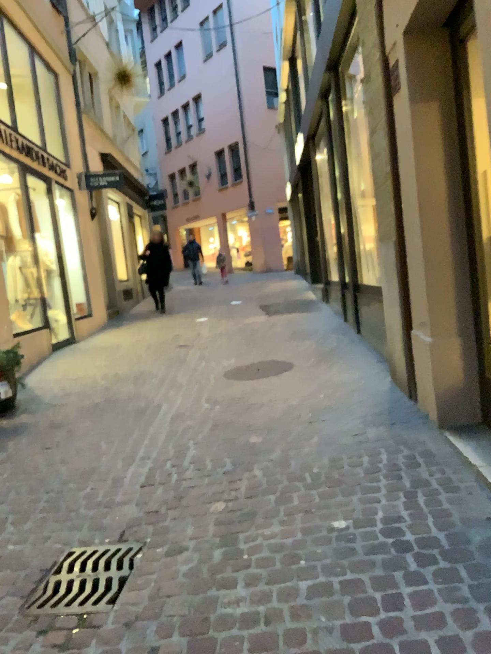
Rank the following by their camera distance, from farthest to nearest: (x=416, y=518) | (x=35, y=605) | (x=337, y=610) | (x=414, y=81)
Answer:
(x=414, y=81), (x=416, y=518), (x=35, y=605), (x=337, y=610)

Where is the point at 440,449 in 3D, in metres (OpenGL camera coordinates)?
(1.05, -0.70, -2.94)

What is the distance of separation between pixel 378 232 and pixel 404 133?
106 cm

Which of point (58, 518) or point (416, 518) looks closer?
point (416, 518)

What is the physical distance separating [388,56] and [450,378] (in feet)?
6.66

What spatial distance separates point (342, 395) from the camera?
414 cm

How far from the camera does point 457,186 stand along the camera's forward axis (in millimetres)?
3100

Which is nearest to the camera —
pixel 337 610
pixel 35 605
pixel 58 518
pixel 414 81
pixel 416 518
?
pixel 337 610

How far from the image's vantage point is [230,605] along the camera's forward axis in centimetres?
195

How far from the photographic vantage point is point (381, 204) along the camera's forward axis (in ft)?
13.5

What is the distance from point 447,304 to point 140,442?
2.19 meters

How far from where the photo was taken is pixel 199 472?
3152 mm

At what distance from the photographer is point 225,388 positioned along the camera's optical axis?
482 centimetres

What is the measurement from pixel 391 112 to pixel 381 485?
7.97 feet

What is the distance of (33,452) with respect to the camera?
3766 mm

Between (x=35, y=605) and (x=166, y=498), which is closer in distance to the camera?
(x=35, y=605)

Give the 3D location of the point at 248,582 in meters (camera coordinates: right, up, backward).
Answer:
(0.01, -0.99, -2.06)

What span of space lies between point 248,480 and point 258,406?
4.15ft

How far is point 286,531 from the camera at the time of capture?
238 cm

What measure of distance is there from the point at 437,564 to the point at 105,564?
1.36 metres

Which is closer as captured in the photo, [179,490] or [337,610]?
[337,610]

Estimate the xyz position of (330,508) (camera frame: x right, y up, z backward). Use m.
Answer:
(0.39, -0.87, -2.52)

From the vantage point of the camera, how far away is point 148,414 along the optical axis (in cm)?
439
